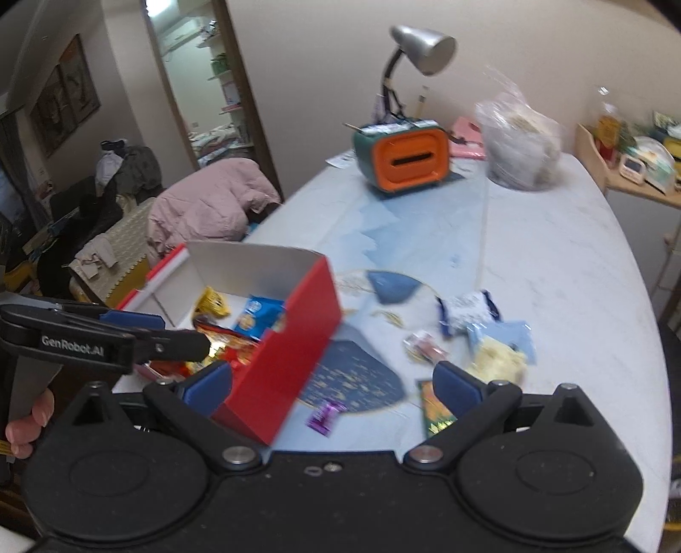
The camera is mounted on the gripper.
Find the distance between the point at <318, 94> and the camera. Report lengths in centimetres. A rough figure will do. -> Roughly 106 cm.
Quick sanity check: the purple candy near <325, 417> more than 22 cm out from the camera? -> Yes.
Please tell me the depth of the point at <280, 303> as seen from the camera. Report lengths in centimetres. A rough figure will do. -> Roughly 45 cm.
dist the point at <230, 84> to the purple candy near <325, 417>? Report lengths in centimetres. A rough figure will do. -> Roughly 330 cm.
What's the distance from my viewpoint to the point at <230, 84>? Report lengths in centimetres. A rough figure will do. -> Roughly 258 cm.
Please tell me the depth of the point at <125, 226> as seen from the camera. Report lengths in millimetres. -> Roughly 1571 mm.
